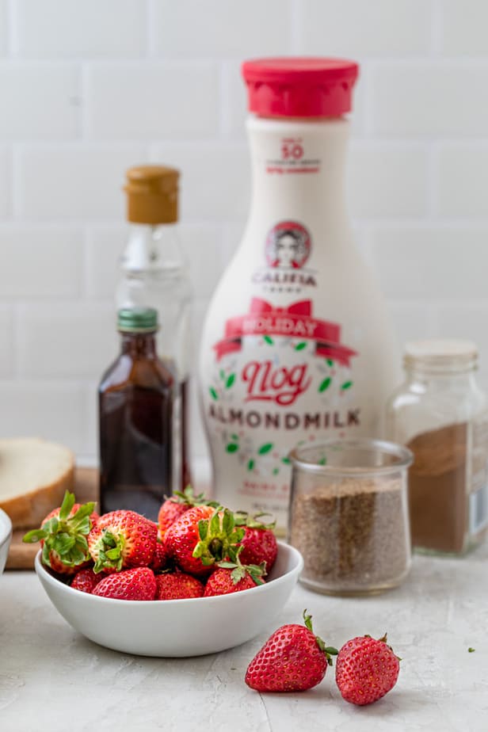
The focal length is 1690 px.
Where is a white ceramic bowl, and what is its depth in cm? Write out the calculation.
Location: (176, 615)
Edge pixels: (69, 623), (285, 601)
Size in pixels = √((285 - 69)² + (623 - 601)²) = 217 px
Physical size ≈ 10.6 cm
Distance = focal length · physical size / size in pixels = 1690 · 10.6 / 217 = 82.6 cm
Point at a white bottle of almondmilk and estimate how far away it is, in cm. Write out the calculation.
Location: (291, 295)
Edge pixels: (279, 527), (307, 58)
Size in pixels = √((307 - 279)² + (527 - 58)²) = 470 px
Physical size ≈ 27.2 cm
Distance = focal length · physical size / size in pixels = 1690 · 27.2 / 470 = 97.8 cm
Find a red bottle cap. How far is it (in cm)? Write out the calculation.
Location: (299, 86)
Edge pixels: (247, 86), (352, 85)
Size in pixels = √((352 - 247)² + (86 - 85)²) = 105 px
Physical size ≈ 5.9 cm
Distance = focal length · physical size / size in pixels = 1690 · 5.9 / 105 = 95.0 cm
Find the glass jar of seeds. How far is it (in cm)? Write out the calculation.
Location: (350, 516)
Edge pixels: (347, 441), (355, 593)
Size in pixels = √((355 - 347)² + (593 - 441)²) = 152 px
Physical size ≈ 8.3 cm
Distance = focal length · physical size / size in pixels = 1690 · 8.3 / 152 = 92.3 cm
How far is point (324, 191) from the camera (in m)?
0.976
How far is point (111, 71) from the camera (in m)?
1.146
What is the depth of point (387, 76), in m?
1.137
